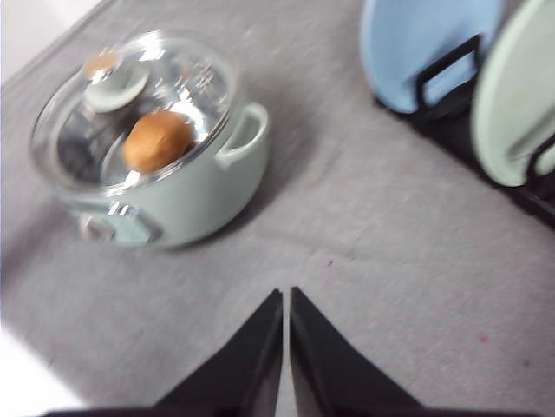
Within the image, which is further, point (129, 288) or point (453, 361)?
point (129, 288)

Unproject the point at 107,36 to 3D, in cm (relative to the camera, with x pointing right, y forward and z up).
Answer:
(-36.1, 80.0, 34.7)

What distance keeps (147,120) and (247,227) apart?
0.569 feet

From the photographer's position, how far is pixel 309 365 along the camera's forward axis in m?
0.082

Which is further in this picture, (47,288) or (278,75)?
(278,75)

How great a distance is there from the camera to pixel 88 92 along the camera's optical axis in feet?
1.345

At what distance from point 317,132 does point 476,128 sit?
22.9cm

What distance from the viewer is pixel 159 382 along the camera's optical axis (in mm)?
401

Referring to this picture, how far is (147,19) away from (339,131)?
1.724 ft

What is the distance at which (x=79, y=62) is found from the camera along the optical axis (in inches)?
30.23

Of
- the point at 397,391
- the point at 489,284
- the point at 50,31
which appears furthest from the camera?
the point at 50,31

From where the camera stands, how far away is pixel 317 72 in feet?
1.978

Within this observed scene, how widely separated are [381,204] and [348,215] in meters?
0.040

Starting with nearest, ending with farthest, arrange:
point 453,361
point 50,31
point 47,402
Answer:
point 453,361 → point 47,402 → point 50,31

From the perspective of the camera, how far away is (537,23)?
323 mm

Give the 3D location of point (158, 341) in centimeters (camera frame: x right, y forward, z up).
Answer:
(-13.7, 42.5, -14.5)

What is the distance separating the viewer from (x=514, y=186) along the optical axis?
0.407 metres

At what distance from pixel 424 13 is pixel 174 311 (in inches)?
17.38

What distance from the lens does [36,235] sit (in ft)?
1.796

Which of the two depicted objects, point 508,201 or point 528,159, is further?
point 508,201

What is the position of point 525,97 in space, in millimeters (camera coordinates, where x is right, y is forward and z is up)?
(231, 377, 105)

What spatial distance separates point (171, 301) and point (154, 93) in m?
0.274

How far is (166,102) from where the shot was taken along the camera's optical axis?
0.532m
